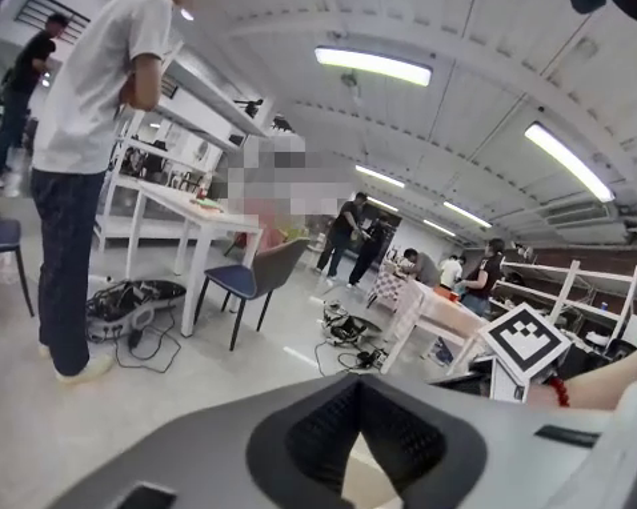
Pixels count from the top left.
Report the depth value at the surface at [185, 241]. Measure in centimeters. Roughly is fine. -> 174 cm.
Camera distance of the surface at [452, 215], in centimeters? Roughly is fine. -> 406 cm.
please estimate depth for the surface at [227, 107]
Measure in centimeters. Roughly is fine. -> 211 cm.
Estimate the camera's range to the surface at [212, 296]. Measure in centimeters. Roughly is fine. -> 165 cm.
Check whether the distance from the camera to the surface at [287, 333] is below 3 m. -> Yes.
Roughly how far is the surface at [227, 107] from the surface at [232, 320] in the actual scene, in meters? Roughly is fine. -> 2.40 m.
